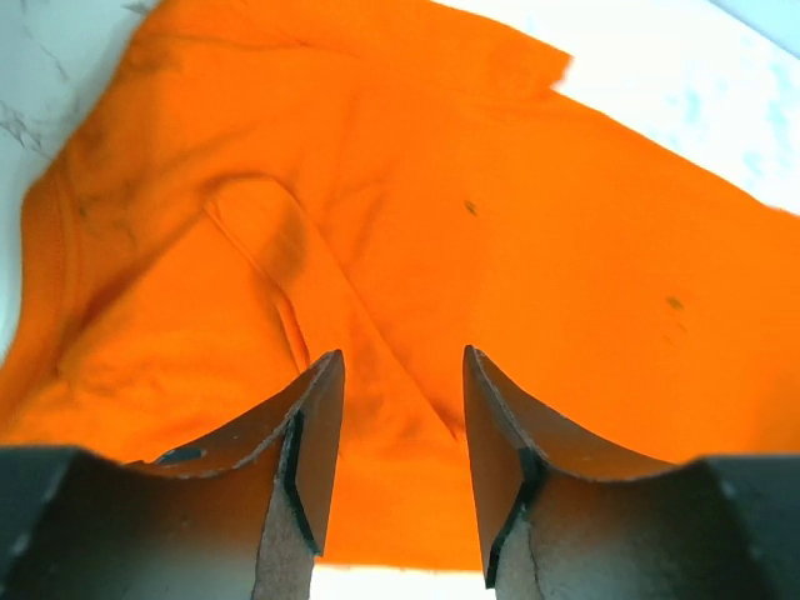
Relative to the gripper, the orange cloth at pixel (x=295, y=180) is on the left.
